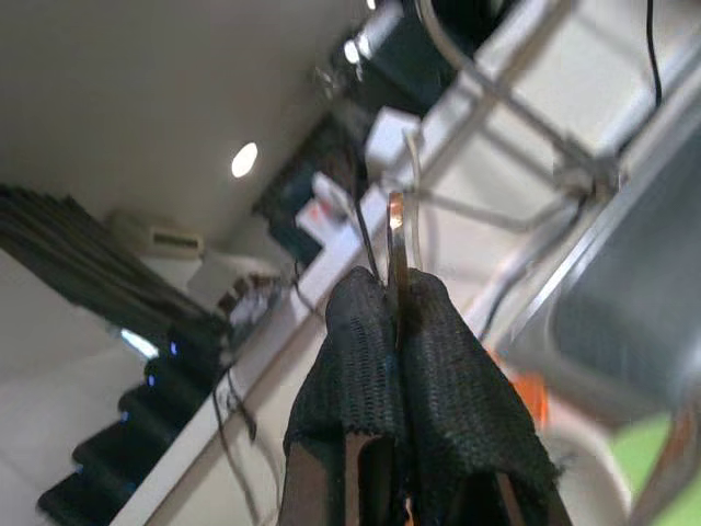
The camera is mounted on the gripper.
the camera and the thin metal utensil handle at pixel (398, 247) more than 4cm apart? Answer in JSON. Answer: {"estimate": true}
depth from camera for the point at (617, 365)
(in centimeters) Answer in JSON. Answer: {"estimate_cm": 46.4}
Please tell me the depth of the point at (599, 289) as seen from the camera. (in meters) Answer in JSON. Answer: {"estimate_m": 0.502}
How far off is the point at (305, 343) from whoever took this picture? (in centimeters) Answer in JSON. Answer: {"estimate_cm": 61.5}
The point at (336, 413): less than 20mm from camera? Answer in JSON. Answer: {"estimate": false}
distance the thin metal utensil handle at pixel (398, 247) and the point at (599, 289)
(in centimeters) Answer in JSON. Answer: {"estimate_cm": 50.3}
